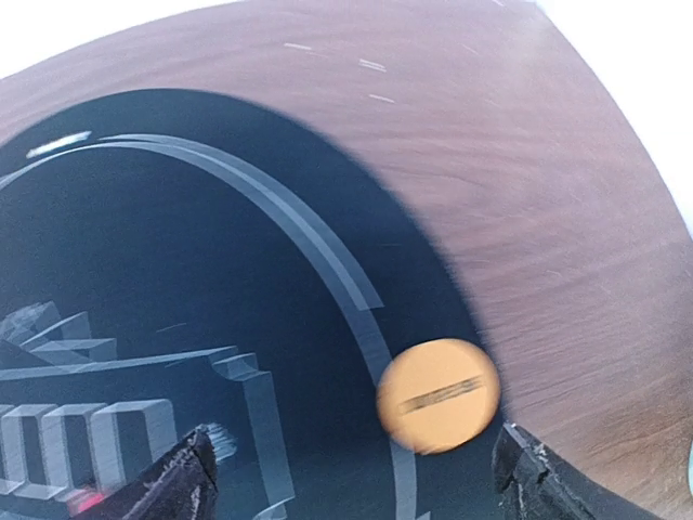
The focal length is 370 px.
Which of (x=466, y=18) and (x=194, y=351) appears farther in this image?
(x=466, y=18)

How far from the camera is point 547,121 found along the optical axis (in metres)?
0.227

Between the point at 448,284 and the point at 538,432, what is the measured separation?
8.8 centimetres

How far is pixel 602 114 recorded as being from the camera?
0.240m

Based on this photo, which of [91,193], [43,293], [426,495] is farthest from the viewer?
[91,193]

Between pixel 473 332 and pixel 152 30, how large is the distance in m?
0.347

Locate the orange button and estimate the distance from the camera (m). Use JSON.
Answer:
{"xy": [439, 395], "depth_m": 0.149}

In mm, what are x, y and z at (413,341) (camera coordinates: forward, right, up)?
(162, 28, -38)

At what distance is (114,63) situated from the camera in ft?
0.768

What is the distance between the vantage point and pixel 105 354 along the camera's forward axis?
0.149m

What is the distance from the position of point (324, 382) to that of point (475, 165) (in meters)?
0.148

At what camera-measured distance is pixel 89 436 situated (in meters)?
0.133

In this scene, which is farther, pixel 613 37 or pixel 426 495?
pixel 613 37

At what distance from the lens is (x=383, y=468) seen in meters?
0.140

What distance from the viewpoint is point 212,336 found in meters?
0.157

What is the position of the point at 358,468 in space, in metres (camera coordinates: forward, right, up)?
(0.139, 0.003, -0.090)

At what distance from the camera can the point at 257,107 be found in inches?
8.32

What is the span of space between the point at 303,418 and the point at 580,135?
0.853 feet
